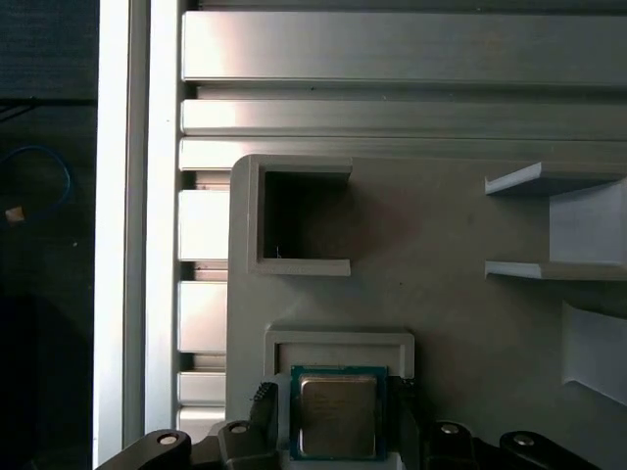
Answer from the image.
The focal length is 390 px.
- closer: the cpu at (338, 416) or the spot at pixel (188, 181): The cpu at (338, 416)
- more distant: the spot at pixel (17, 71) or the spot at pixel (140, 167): The spot at pixel (17, 71)
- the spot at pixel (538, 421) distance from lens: 16.2 centimeters
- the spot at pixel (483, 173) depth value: 16.4 centimeters
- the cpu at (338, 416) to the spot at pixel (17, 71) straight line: 132.9 centimeters
